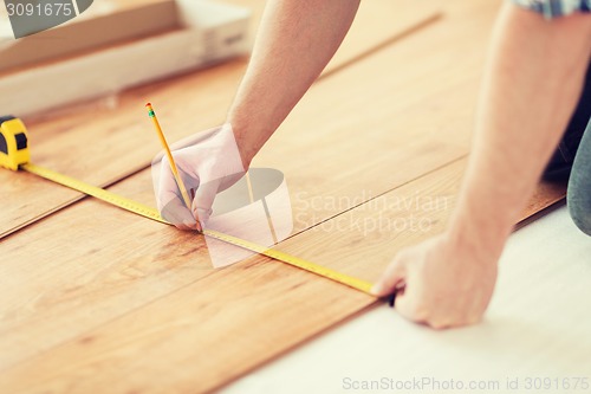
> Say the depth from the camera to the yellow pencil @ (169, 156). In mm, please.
1515 millimetres
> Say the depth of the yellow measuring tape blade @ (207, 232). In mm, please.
1559 millimetres
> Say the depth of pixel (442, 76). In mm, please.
2063 millimetres
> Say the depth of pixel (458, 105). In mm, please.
1922 millimetres
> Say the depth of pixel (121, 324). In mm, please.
1390 millimetres
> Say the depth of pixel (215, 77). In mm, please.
2133 millimetres
